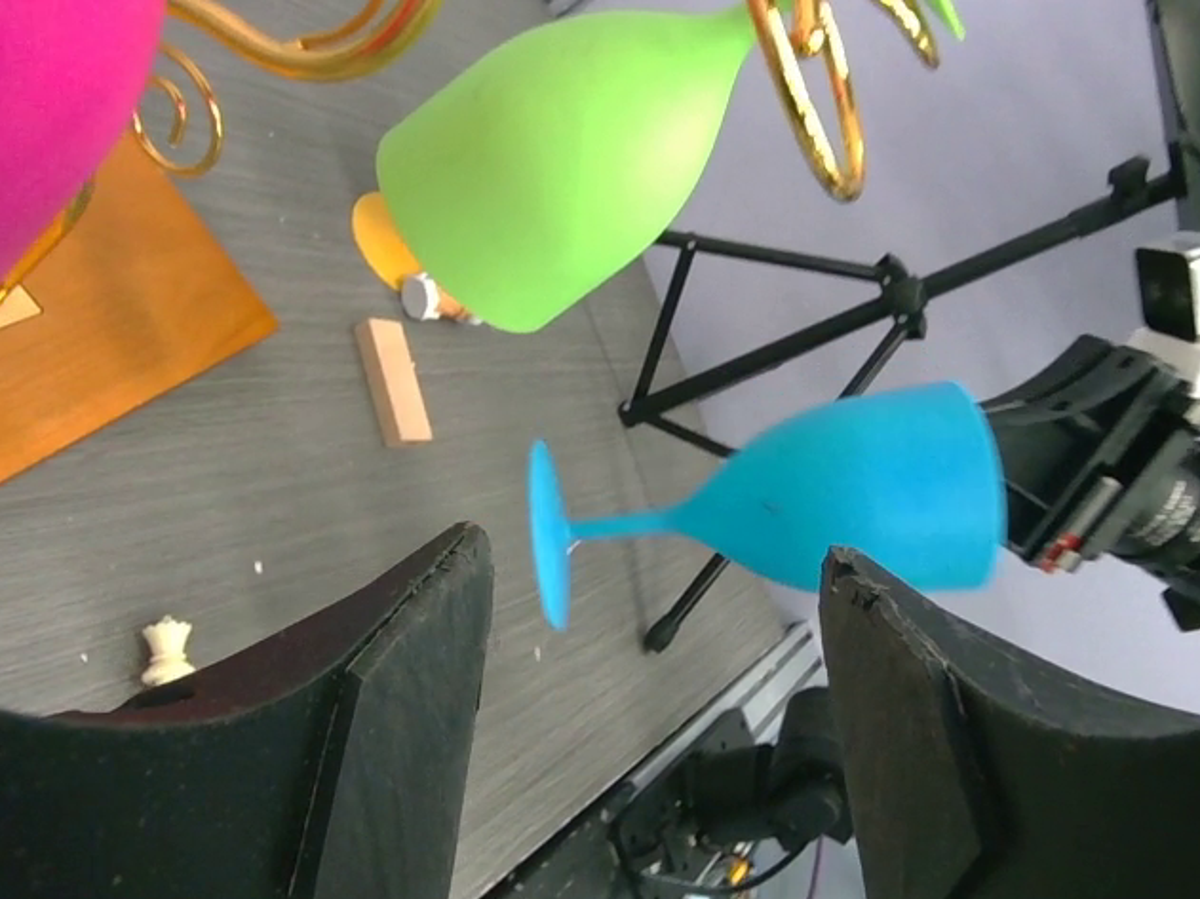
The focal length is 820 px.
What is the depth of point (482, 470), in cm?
52.6
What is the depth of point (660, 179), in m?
0.254
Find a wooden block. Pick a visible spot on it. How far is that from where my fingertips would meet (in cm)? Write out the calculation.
Where the fingertips would meet: at (659, 559), depth ~ 14.9 cm
Wooden block: at (383, 341), depth ~ 47.4 cm
Ahead = object depth - fingertip depth = 47.4 - 14.9 = 32.5 cm
Right of the fingertips ~ -16.7 cm
Down from the fingertips ~ -8.6 cm
Distance = sqrt(ahead**2 + right**2 + down**2) = sqrt(32.5**2 + (-16.7)**2 + (-8.6)**2) = 37.5 cm
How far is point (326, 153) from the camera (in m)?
0.507
